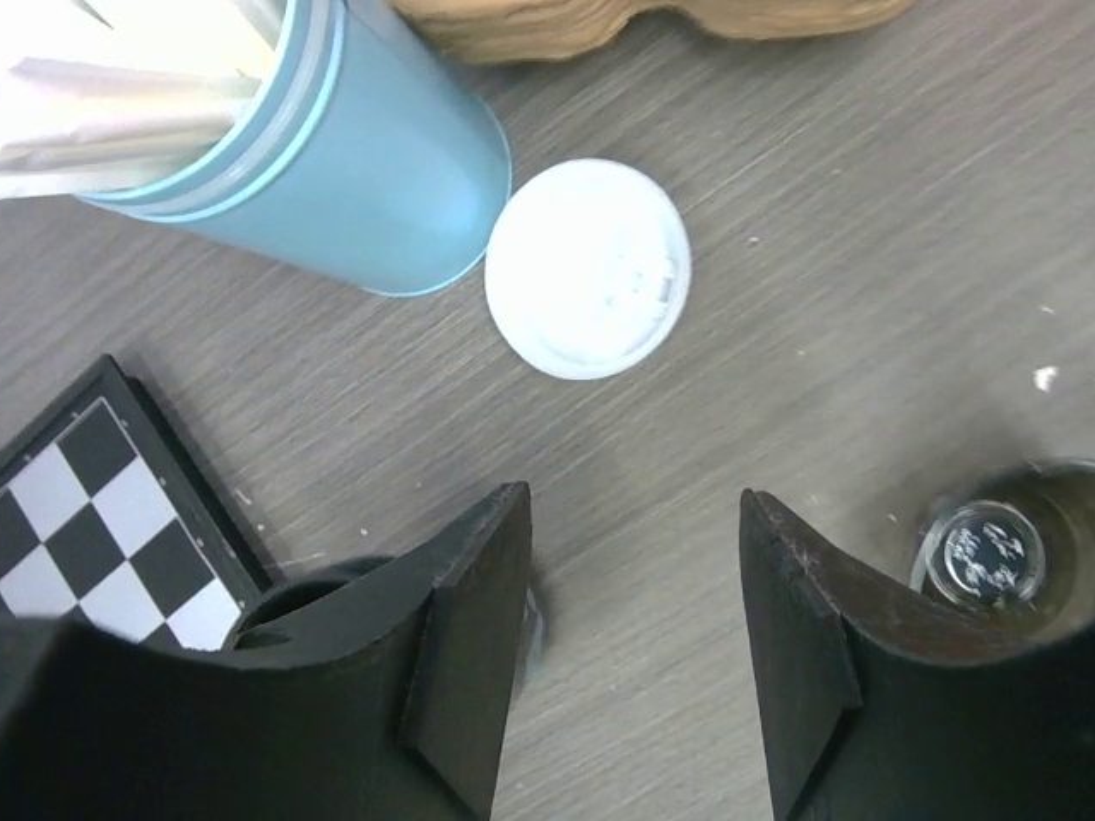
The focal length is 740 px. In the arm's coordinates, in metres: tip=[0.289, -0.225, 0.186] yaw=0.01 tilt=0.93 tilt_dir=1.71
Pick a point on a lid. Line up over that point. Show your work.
Lid: at (587, 265)
Going straight down, the gripper lands at: (707, 475)
Gap right in the image: about -0.050 m
Gap up in the image: about 0.091 m
Image right, in the arm's axes = (cos(yaw), sin(yaw)) = (cos(0.01), sin(0.01)) = (1.000, 0.010)
Image up, in the arm's axes = (-sin(yaw), cos(yaw)) = (-0.010, 1.000)
Move = gap right * image right + gap up * image up = -0.050 * (1.000, 0.010) + 0.091 * (-0.010, 1.000) = (-0.051, 0.090) m
Goal = tip + move = (0.289, -0.225) + (-0.051, 0.090) = (0.238, -0.135) m
Length of the move = sqrt((-0.051)^2 + 0.090^2) = 0.103 m
Lined up already (within 0.02 m)? 0.103 >= 0.02, so no
